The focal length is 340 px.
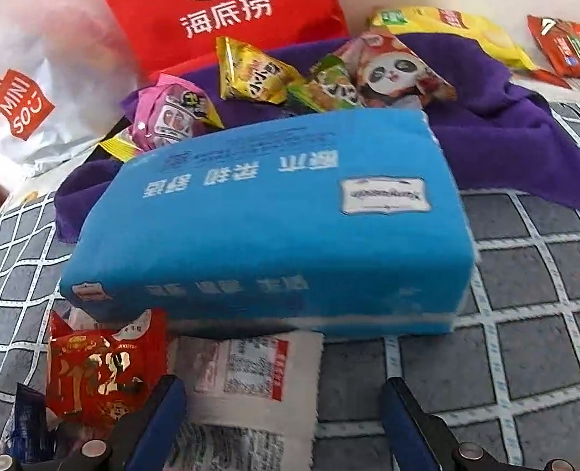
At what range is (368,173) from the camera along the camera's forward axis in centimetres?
10.7

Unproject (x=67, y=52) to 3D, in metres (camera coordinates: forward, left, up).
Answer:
(0.286, 0.245, 0.223)

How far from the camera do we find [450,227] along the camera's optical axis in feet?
0.293

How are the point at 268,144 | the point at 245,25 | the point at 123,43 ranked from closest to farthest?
1. the point at 268,144
2. the point at 245,25
3. the point at 123,43

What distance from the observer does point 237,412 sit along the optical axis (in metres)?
0.101

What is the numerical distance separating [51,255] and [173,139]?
146 mm

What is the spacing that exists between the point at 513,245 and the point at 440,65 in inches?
7.86

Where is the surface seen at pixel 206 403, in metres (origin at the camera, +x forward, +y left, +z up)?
(0.103, 0.029, -0.056)

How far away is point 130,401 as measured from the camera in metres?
0.097

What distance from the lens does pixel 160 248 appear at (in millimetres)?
110

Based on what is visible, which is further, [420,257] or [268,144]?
[268,144]

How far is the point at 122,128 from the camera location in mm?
289

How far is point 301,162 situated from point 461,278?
6.5cm

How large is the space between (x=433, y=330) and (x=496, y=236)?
6.7 cm

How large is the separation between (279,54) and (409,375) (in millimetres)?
316

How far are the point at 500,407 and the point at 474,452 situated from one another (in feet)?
0.157

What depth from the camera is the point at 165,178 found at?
135 millimetres

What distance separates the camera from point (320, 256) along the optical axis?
9.4 centimetres

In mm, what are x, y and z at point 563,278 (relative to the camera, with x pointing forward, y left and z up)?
(122, -129, -13)

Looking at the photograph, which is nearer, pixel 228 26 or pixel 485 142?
pixel 485 142

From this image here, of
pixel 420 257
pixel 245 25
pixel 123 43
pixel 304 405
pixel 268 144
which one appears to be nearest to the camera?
pixel 420 257

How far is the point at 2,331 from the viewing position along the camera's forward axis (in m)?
0.188

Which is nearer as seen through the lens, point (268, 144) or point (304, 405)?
point (304, 405)
